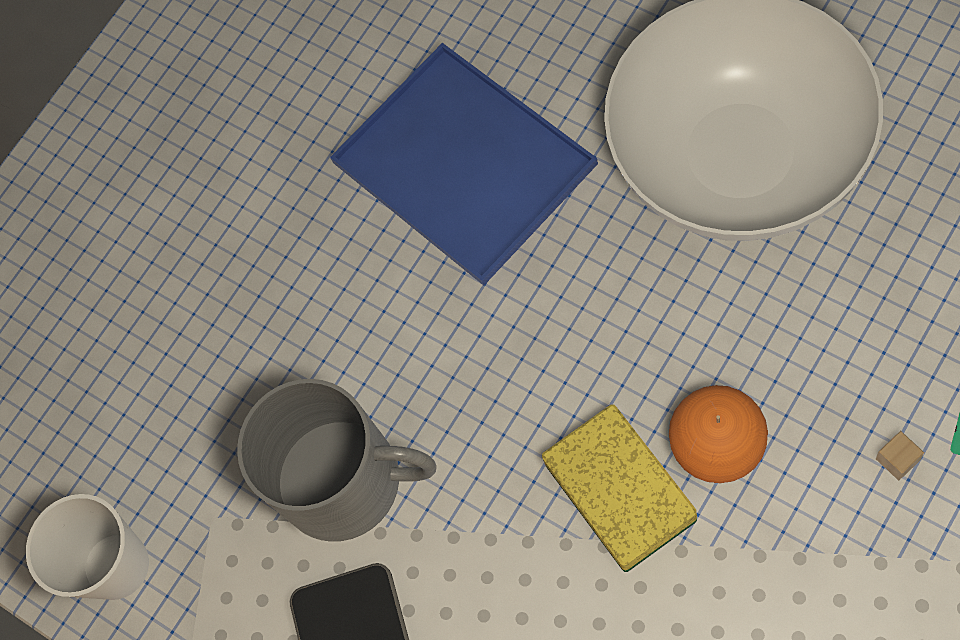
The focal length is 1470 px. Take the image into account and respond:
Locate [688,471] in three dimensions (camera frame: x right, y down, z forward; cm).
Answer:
(14.3, 10.4, 100.9)

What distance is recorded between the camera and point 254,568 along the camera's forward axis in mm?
1063

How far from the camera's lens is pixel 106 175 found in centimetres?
119.8

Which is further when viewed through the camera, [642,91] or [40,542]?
[642,91]

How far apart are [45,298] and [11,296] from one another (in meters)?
0.029

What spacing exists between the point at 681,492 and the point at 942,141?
0.340 m

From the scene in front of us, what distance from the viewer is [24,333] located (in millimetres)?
1158

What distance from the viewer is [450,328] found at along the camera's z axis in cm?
110.6

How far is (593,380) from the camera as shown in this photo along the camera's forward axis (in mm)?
1075

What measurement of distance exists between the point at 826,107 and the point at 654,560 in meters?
0.365

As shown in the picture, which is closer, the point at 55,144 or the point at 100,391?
the point at 100,391

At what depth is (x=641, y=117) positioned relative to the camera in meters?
1.116

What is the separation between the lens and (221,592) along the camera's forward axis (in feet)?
3.479

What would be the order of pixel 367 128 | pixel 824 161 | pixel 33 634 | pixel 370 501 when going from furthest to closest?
pixel 33 634
pixel 367 128
pixel 824 161
pixel 370 501

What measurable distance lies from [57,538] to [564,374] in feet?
1.254

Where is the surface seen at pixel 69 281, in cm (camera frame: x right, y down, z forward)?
(-32.7, -3.1, 116.9)

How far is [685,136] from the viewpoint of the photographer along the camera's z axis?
3.699 feet

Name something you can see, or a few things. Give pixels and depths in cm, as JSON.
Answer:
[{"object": "mug", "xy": [321, 457], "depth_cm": 108.1}, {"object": "sponge", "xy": [619, 488], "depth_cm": 101.5}]
